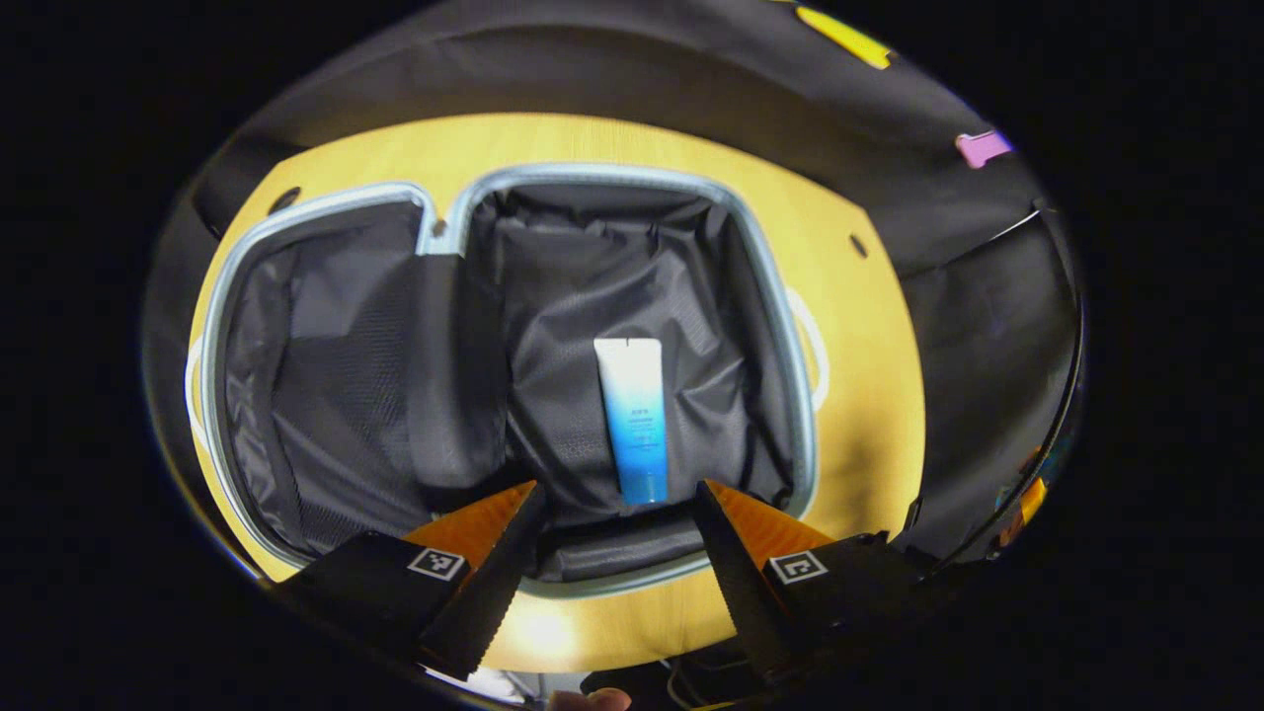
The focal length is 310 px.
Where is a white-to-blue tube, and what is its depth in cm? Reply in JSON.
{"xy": [633, 419], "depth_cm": 20.1}
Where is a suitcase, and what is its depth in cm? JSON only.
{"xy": [770, 287], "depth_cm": 19.5}
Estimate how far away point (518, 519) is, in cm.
10.6
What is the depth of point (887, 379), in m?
0.364
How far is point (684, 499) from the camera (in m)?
0.205
